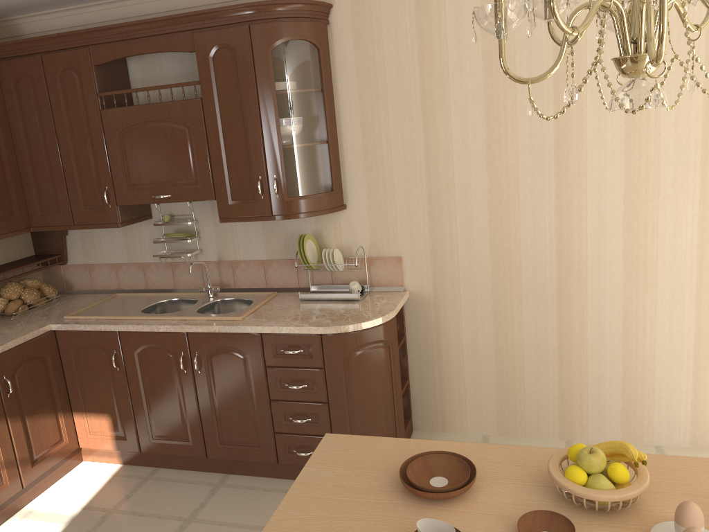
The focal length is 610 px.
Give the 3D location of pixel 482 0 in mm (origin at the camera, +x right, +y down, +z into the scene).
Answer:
(597, -1233, 2852)

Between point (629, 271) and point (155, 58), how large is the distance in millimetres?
2724

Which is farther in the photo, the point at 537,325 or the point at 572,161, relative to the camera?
the point at 537,325

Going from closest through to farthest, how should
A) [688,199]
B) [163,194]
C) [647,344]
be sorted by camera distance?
[688,199]
[647,344]
[163,194]

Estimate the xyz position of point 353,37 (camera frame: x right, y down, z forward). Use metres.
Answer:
(-0.01, -1.14, 3.06)

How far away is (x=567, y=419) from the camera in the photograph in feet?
10.6

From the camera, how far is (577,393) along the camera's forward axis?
3177 mm

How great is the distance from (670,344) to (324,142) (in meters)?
1.97

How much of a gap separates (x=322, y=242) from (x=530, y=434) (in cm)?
153

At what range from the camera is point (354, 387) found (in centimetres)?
290

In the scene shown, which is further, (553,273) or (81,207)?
(81,207)

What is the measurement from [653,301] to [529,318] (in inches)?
23.0

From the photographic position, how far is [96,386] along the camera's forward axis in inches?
130

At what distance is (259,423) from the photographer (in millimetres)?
3059

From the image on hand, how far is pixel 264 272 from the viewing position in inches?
138

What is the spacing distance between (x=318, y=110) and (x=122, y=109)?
1.03 metres

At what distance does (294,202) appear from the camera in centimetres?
306

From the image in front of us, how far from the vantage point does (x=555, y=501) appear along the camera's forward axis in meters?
1.52

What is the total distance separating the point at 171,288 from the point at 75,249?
70 centimetres

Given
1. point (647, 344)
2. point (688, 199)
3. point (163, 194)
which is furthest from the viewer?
point (163, 194)

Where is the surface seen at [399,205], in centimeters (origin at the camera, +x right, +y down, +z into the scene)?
(23, -32, 320)

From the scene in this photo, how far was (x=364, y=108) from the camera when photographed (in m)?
3.13

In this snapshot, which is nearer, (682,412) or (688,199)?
(688,199)
